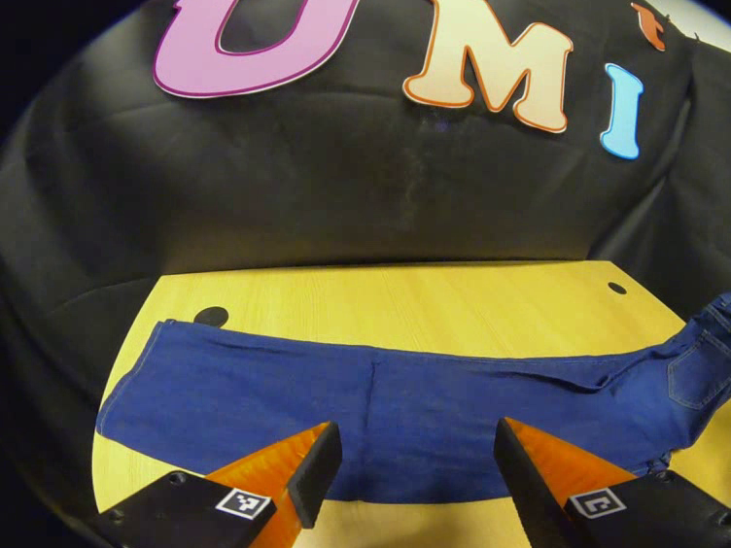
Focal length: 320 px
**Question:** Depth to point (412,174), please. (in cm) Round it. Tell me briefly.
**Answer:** The depth of point (412,174) is 45 centimetres.

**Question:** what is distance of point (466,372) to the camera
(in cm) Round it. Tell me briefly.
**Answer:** Along the camera's viewing axis, point (466,372) is 33 centimetres out.

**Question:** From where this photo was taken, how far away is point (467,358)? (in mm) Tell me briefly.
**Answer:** Point (467,358) appears at a camera distance of 350 millimetres.

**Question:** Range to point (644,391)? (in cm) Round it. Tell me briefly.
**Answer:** From where the picture was taken, point (644,391) is about 26 centimetres away.

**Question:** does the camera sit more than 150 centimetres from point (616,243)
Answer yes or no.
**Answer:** no

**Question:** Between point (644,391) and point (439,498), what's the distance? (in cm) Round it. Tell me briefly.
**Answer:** In the real scene, point (644,391) and point (439,498) are separated by 33 centimetres, point to point.

